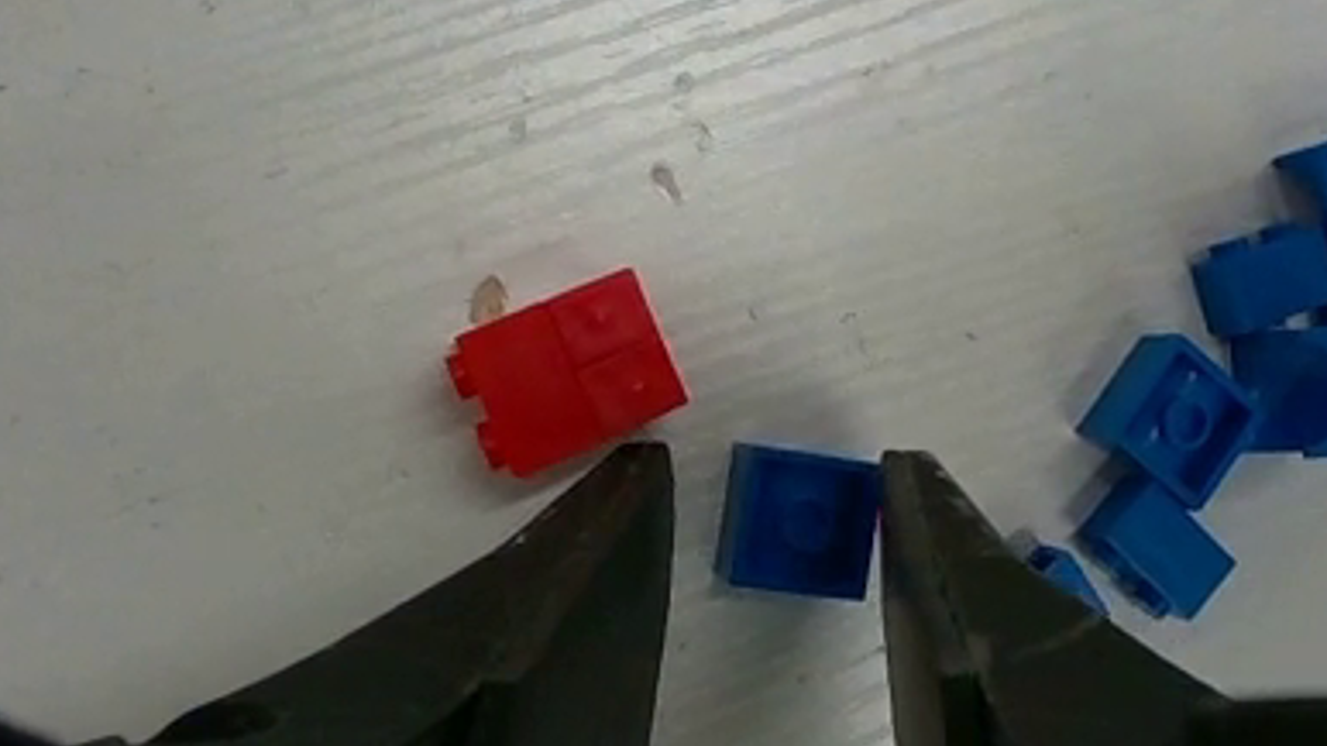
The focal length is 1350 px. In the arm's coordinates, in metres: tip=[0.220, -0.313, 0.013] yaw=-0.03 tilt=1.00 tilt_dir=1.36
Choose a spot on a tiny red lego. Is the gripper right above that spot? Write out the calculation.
Tiny red lego: pixel (572, 373)
Going straight down, the gripper lands at: (788, 478)
Offset right in the image ≈ -0.024 m
Offset up in the image ≈ 0.011 m
Image right, in the arm's axes = (cos(yaw), sin(yaw)) = (cos(-0.03), sin(-0.03)) = (1.000, -0.030)
Image up, in the arm's axes = (-sin(yaw), cos(yaw)) = (0.030, 1.000)
Move = offset right × image right + offset up × image up = -0.024 × (1.000, -0.030) + 0.011 × (0.030, 1.000) = (-0.024, 0.012) m
Target = tip + move = (0.220, -0.313) + (-0.024, 0.012) = (0.196, -0.301) m
Distance to move = √((-0.024)² + 0.012²) = 0.027 m
Lined up (within 0.02 m)? 0.027 ≥ 0.02, so no
